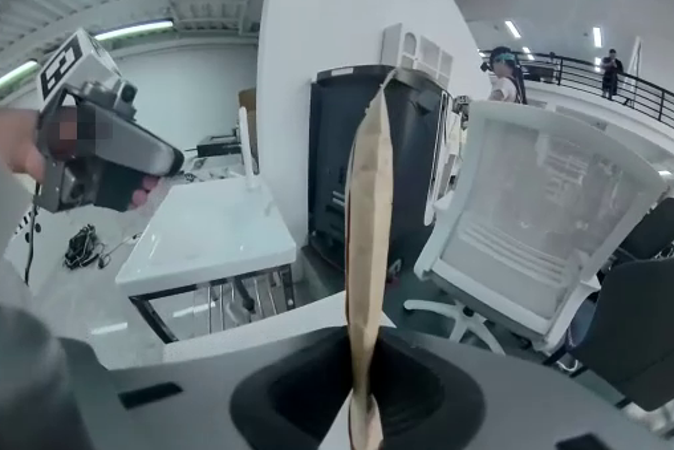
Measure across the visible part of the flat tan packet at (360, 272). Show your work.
Physical span ≈ 1.7 cm
Opposite edges: (346, 272), (385, 274)
Span in pixels = √((385 − 346)² + (274 − 272)²) = 39 px
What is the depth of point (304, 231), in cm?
122.7
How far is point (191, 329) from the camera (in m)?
0.832
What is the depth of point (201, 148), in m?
1.403
